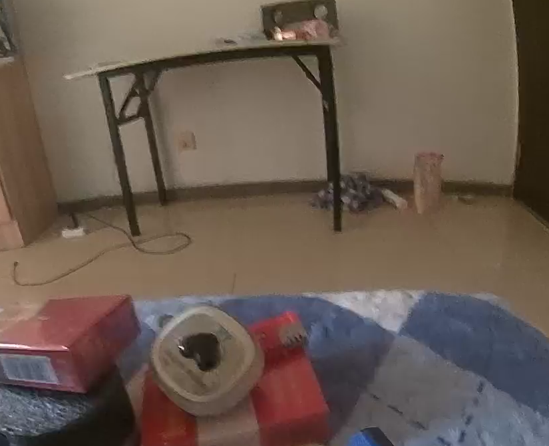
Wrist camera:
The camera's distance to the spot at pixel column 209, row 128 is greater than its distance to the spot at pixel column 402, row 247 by 1.5 ft.
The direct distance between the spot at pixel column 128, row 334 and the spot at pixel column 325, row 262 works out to 4.0 ft.
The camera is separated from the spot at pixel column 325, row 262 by 4.5 ft.
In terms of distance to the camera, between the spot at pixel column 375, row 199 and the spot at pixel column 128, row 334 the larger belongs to the spot at pixel column 375, row 199.
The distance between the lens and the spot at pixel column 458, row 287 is 4.0 ft.
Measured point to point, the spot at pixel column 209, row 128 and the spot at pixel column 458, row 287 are 4.2 ft apart.
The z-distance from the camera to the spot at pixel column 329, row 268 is 4.4 ft.
